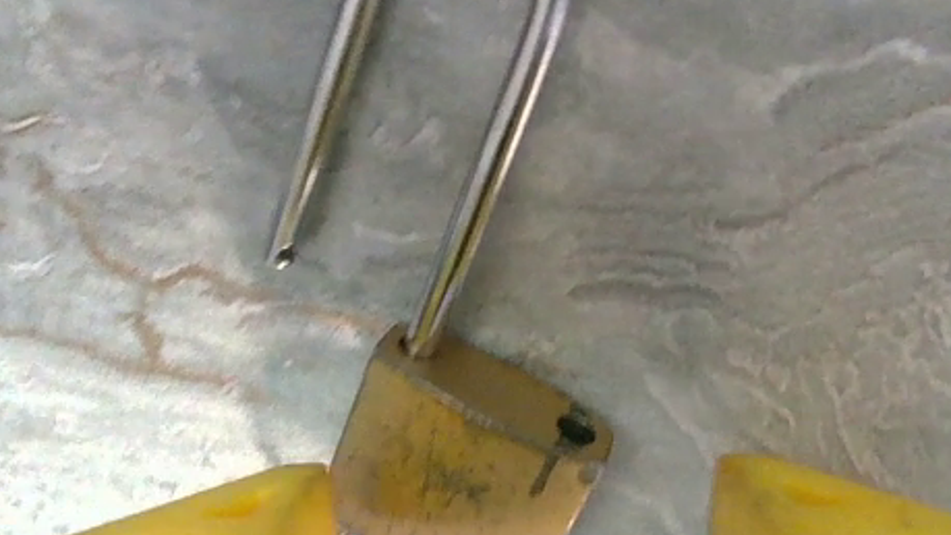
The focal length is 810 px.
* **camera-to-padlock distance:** 9 centimeters.
